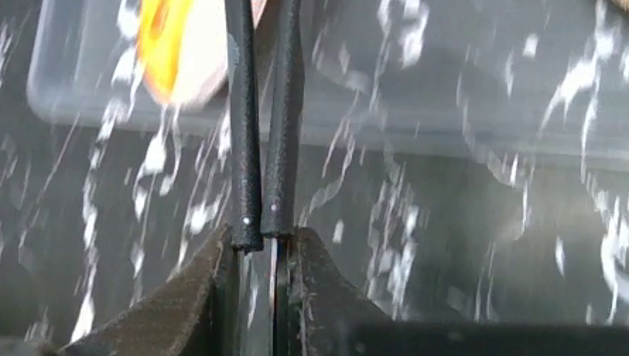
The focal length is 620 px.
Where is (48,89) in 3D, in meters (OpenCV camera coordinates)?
(-0.168, -0.056, 0.381)

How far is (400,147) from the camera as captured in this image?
0.985ft

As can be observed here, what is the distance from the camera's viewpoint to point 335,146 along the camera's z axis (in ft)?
1.03

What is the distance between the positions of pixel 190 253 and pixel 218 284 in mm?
242

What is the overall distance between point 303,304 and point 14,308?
35.1 centimetres

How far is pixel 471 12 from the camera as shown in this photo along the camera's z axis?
0.29 m

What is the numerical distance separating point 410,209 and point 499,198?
0.04 m

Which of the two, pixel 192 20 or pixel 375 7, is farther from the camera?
pixel 375 7

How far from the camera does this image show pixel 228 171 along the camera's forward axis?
0.33 meters

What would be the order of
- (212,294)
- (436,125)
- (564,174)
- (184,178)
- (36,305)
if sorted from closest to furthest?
(212,294) → (564,174) → (436,125) → (184,178) → (36,305)

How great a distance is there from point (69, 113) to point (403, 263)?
233mm

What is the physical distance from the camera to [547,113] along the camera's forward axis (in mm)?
276

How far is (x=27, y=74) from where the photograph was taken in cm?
40.4

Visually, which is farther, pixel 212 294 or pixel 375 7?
pixel 375 7

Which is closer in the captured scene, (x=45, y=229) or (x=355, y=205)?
(x=355, y=205)

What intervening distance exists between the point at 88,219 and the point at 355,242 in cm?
17.1

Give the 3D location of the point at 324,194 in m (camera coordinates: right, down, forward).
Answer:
(0.005, 0.008, 0.313)

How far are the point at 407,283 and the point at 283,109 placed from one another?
0.599 ft

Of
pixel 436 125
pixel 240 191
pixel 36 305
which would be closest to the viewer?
pixel 240 191

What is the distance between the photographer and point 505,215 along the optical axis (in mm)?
279

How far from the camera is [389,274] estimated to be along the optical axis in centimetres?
29.5

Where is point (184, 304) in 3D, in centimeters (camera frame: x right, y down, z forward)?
(-2.0, 1.9, 9.3)

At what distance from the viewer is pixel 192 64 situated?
0.29 meters
